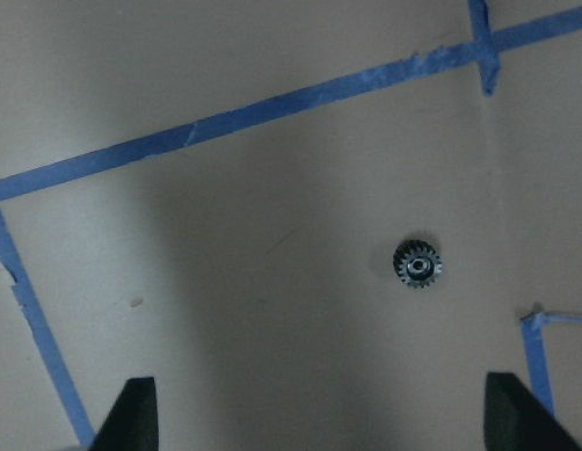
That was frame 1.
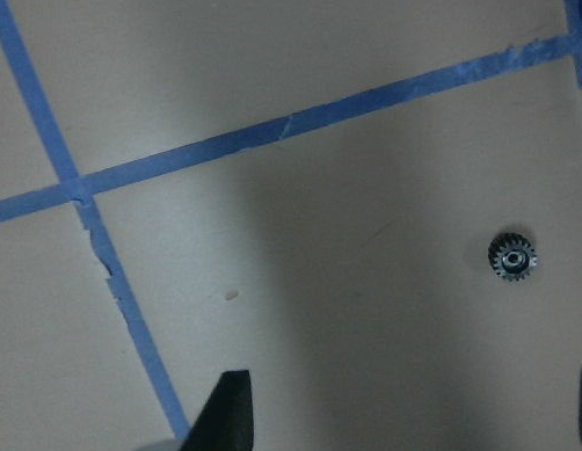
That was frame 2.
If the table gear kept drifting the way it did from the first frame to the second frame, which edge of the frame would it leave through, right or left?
Right.
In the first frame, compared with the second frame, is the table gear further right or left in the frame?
Left.
